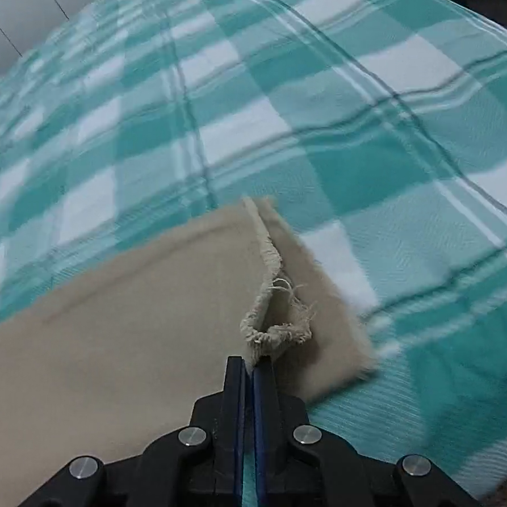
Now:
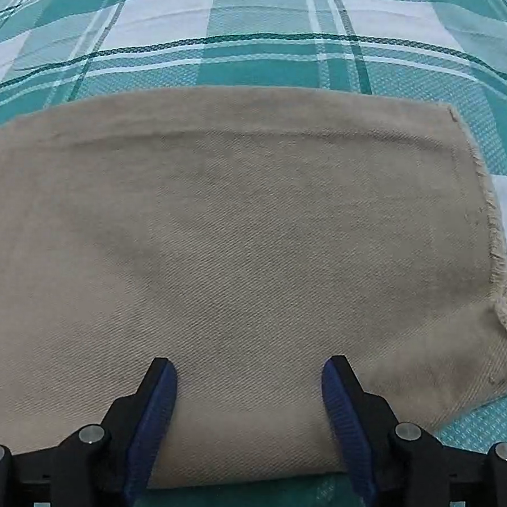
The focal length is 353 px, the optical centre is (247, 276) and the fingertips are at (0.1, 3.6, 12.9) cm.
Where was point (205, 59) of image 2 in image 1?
[119, 238]
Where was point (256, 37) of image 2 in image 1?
[145, 206]
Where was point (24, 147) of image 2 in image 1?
[27, 329]
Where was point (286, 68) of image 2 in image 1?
[165, 223]
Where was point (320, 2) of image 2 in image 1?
[185, 147]
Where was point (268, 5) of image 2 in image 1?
[150, 170]
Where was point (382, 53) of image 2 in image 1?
[227, 174]
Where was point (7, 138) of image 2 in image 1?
[17, 326]
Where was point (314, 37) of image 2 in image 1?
[180, 188]
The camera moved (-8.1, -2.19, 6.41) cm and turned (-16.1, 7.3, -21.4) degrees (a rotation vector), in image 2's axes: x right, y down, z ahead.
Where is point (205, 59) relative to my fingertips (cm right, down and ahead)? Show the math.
Match in image 1: (119, 238)
Lens distortion: large, but it has little effect on this depth
With the camera's turn undone = (119, 238) rotated by (16.1, -7.3, 21.4) degrees = (98, 66)
Shift in x = 98 - 205 = -107 px
Pixels from centre = 98 - 247 = -149 px
Depth = (focal length × move right - pixels from centre × move ahead) / shift = (353 × (-8.1) - (-149) × 6.41) / (-107) = (-2859.3 - (-955.09)) / (-107) = -1904.21 / (-107) = 17.8 cm
Right of the camera ≈ -2.4 cm
Down from the camera ≈ -12.8 cm
Offset = (right, down, depth) - fingertips = (-2.4, -12.8, 17.8) - (0.1, 3.6, 12.9) = (-2.5, -16.4, 4.9) cm
Between the fingers? no
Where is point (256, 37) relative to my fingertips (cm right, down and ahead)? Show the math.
Match in image 1: (145, 206)
Lens distortion: large, but it has little effect on this depth
With the camera's turn undone = (145, 206) rotated by (16.1, -7.3, 21.4) degrees = (138, 41)
Shift in x = 138 - 256 = -118 px
Pixels from centre = 138 - 247 = -109 px
Depth = (focal length × move right - pixels from centre × move ahead) / shift = (353 × (-8.1) - (-109) × 6.41) / (-118) = (-2859.3 - (-698.69)) / (-118) = -2160.61 / (-118) = 18.3 cm
Right of the camera ≈ 0.6 cm
Down from the camera ≈ -15.0 cm
Offset = (right, down, depth) - fingertips = (0.6, -15.0, 18.3) - (0.1, 3.6, 12.9) = (0.5, -18.6, 5.4) cm
Between the fingers? no
